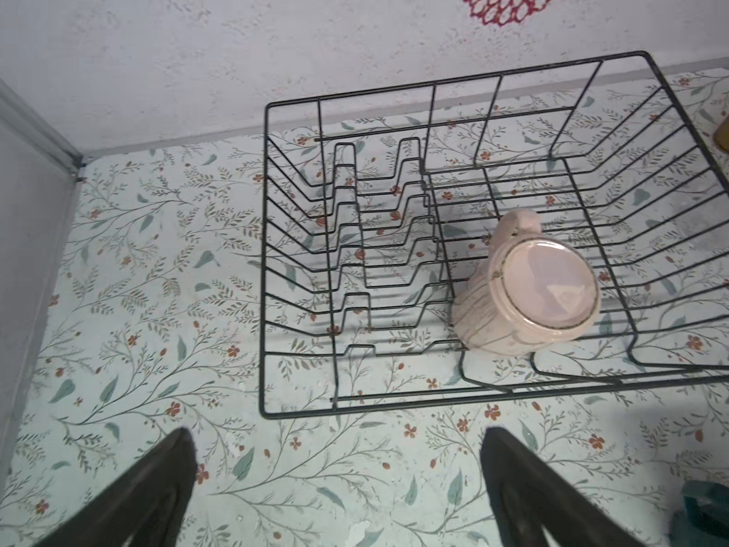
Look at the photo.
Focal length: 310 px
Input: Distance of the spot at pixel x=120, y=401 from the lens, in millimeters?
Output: It's 354 mm away.
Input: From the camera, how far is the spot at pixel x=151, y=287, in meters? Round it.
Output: Looks like 0.40 m.
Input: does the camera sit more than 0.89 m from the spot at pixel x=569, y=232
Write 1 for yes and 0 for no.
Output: 0
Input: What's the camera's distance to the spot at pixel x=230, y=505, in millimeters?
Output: 319 mm from the camera.
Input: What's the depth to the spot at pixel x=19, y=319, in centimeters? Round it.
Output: That's 42 cm.
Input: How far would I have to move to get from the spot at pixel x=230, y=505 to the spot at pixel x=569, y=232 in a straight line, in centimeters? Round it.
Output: About 51 cm, straight-line.
